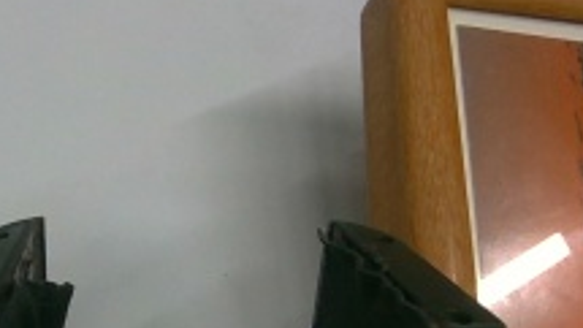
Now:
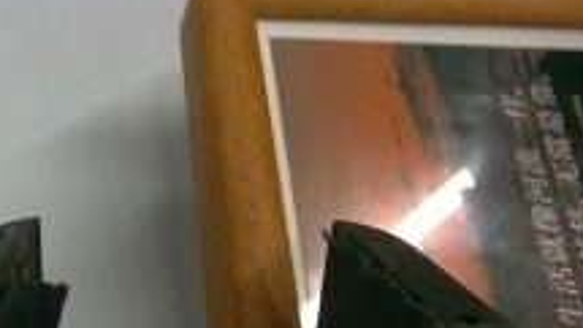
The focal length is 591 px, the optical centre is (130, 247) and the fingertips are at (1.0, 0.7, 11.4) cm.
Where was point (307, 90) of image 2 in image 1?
[491, 77]
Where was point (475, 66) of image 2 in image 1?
out of view
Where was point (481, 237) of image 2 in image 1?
out of view
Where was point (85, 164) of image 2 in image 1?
[226, 145]
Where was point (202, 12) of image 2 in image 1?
out of view
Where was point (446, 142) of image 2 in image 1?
out of view
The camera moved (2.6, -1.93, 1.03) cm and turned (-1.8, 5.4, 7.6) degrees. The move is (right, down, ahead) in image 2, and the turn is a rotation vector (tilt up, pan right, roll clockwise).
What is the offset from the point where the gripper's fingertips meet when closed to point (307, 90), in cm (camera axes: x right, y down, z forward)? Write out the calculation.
In image 1: (491, 77)
Lens distortion: small
Without the rotation = (491, 77) rotated by (1.8, -5.4, -7.6) degrees = (397, 25)
Shift in x = 397 - 307 = 90 px
Pixels from centre = 397 - 130 = 267 px
Depth = (focal length * move right - pixels from centre * move ahead) / shift = (591 * 2.6 - 267 * 1.03) / 90 = (1536.6 - 275.01) / 90 = 1261.59 / 90 = 14.0 cm
Right of the camera = (x - centre x) * depth / focal length = (307 - 130) * 14.0 / 591 = 4.2 cm
Down from the camera = (y - centre y) * depth / focal length = (90 - 247) * 14.0 / 591 = -3.7 cm
From the fingertips = (right, down, depth) - fingertips = (4.2, -3.7, 14.0) - (1.0, 0.7, 11.4) = (3.2, -4.4, 2.6) cm
Would the fingertips close on that exact spot? no
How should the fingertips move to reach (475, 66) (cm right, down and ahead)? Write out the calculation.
In image 1: out of view, so can't triangulate
Depth by eye ≈ 14.4 cm
Right of the camera = (x - centre x) * depth / focal length = (475 - 130) * 14.4 / 591 = 8.4 cm
Down from the camera = (y - centre y) * depth / focal length = (66 - 247) * 14.4 / 591 = -4.4 cm
From the fingertips = (right, down, depth) - fingertips = (8.4, -4.4, 14.4) - (1.0, 0.7, 11.4) = (7.4, -5.1, 3.0) cm
Would the fingertips close on that exact spot? no
